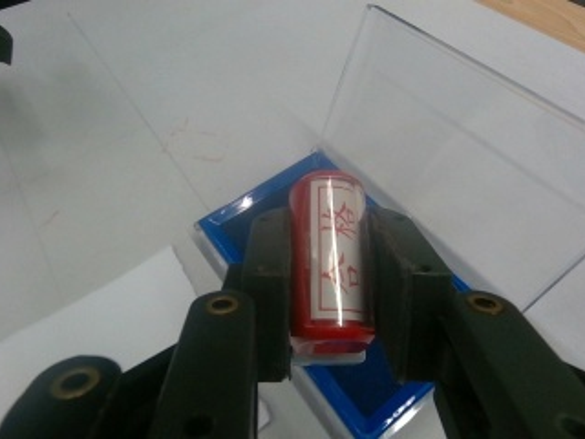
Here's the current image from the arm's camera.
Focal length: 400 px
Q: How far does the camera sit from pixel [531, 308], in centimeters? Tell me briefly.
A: The estimated depth of pixel [531, 308] from the camera is 19.2 cm.
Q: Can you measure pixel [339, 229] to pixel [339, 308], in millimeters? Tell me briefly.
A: The straight-line distance between pixel [339, 229] and pixel [339, 308] is 18 mm.
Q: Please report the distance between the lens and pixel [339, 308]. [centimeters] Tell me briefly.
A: The camera sees pixel [339, 308] at a depth of 8.4 cm.
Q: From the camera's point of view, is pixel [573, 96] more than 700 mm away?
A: No.
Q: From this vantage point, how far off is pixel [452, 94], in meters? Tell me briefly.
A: From the lens, pixel [452, 94] is about 0.183 m away.
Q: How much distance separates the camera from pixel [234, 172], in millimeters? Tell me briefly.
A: Pixel [234, 172] is at a depth of 252 mm.
